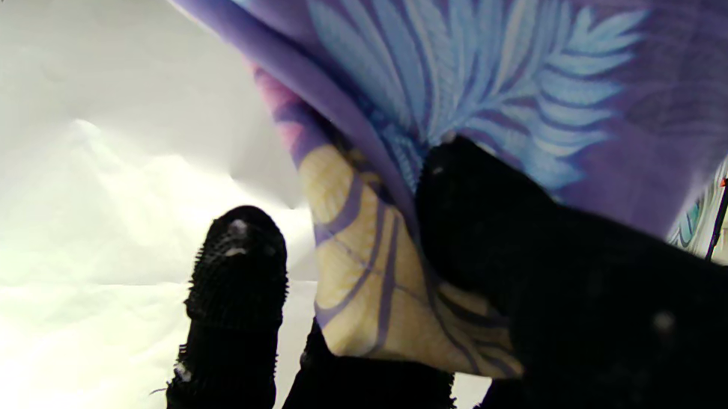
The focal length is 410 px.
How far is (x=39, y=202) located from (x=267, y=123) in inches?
12.14

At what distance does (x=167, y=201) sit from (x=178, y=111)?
0.128m

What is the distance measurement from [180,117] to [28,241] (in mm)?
240

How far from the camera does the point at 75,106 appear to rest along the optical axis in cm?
50.4

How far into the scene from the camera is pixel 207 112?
23.23 inches

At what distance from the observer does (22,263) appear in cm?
51.5

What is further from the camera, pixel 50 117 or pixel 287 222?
pixel 287 222

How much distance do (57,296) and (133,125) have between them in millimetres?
254

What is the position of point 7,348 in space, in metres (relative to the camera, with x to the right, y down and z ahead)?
(-0.465, 0.189, 0.532)

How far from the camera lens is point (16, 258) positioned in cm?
50.9

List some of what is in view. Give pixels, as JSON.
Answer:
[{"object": "pillowcase", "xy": [479, 84]}]

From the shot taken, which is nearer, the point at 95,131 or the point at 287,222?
the point at 95,131

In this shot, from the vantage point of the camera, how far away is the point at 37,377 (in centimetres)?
56.8

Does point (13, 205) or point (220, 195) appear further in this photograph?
point (220, 195)

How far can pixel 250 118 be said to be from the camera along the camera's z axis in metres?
0.635

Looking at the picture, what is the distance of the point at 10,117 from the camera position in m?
0.477

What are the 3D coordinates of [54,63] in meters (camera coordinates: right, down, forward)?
(-0.355, -0.162, 0.491)

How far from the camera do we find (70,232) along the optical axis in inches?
21.16
